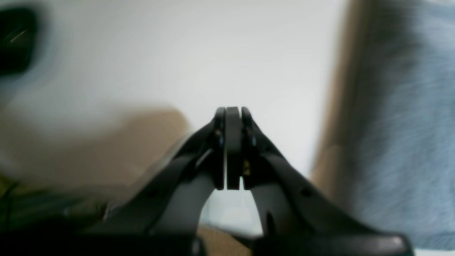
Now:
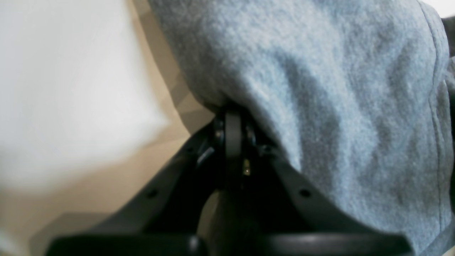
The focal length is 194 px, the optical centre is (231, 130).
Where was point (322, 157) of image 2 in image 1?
out of view
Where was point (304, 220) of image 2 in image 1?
on the gripper
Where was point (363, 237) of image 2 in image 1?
on the gripper
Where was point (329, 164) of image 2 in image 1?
out of view
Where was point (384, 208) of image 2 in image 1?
out of view
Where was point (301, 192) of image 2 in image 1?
on the gripper
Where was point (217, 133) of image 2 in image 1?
on the gripper
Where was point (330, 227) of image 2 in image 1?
on the gripper
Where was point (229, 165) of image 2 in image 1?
moved
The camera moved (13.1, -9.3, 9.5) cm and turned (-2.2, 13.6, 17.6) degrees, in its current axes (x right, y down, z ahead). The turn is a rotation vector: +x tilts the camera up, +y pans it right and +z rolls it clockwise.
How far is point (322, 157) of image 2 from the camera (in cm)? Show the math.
Same point in image 1: out of view, so can't triangulate
Estimated depth ≈ 12.0 cm
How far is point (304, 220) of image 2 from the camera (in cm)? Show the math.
Same point in image 1: it moves with the camera, so can't triangulate
Estimated depth ≈ 5.3 cm
